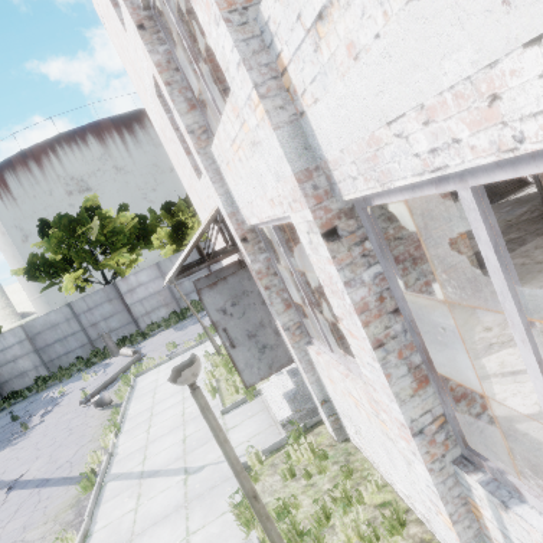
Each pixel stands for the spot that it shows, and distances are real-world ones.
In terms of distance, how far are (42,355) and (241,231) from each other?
28.3 metres

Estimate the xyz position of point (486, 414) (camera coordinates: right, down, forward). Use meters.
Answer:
(1.73, 1.14, 3.51)

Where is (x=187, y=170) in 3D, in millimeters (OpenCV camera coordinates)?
(-2128, -2690, 12638)

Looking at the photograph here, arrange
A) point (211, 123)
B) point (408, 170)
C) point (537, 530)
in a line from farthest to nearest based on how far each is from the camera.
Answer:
point (211, 123)
point (537, 530)
point (408, 170)

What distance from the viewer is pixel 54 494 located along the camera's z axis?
488 inches

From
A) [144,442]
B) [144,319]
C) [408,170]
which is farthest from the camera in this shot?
[144,319]

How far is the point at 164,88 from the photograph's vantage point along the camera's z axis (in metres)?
7.33

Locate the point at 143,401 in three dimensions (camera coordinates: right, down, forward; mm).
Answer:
(-4183, 4355, 16524)

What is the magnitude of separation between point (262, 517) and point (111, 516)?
677 centimetres

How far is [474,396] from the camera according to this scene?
3479 millimetres

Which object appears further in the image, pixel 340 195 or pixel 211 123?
pixel 211 123

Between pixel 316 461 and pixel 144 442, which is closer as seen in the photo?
pixel 316 461

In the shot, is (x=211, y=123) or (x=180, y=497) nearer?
(x=211, y=123)

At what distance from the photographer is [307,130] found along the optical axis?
3.05 meters

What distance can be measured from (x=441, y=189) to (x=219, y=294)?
282 inches

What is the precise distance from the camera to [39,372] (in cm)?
3176

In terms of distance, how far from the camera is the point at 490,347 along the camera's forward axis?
6125 millimetres

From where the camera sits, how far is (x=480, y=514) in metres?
3.40

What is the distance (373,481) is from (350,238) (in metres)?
4.62

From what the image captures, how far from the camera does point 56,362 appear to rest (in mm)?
31878

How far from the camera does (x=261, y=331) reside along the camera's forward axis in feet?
30.2

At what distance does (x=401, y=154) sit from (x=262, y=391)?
9863 millimetres

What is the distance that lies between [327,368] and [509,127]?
224 inches
